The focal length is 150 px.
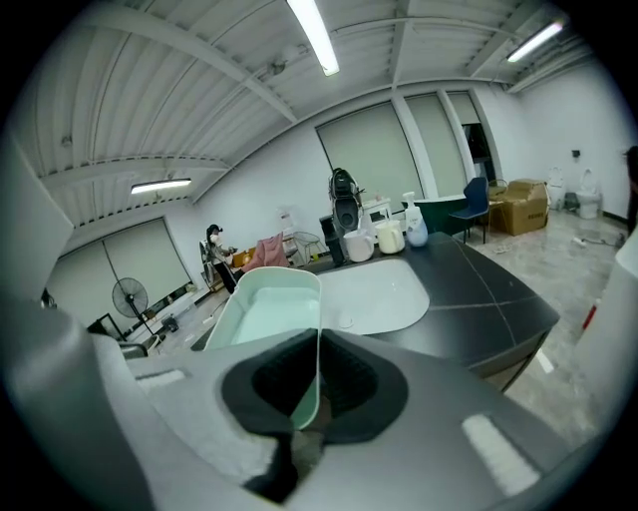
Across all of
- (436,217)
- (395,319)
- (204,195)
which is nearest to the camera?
(395,319)

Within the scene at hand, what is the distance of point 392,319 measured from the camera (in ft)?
0.783

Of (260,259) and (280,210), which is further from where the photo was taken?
(280,210)

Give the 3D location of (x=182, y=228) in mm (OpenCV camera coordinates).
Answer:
(-3934, -808, 3370)

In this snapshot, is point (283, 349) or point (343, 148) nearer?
point (283, 349)

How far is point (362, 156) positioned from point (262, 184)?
7.144ft

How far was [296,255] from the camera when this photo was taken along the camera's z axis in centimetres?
303.3

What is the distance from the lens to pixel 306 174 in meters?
2.784

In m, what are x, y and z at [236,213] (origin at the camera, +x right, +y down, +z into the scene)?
(-2.149, -1.105, 3.477)

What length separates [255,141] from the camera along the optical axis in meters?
2.538

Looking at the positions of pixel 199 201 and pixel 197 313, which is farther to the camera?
pixel 199 201

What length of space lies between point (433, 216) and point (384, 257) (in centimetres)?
211.4

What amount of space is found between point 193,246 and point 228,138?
3.138 metres

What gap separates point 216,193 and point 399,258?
460.8cm

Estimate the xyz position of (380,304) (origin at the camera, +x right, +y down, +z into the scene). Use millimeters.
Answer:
(121, 99, 288)

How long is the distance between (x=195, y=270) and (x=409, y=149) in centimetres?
593.9

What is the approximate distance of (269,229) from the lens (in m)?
3.404

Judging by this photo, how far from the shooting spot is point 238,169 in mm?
3045

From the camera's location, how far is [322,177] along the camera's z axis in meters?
2.738

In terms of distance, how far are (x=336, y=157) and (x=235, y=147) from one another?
2133 millimetres

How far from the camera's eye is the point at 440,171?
2.164m

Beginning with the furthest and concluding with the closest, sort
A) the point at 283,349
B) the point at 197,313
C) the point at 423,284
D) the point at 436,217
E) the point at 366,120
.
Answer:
the point at 197,313, the point at 366,120, the point at 436,217, the point at 423,284, the point at 283,349

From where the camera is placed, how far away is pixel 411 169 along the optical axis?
7.752 ft
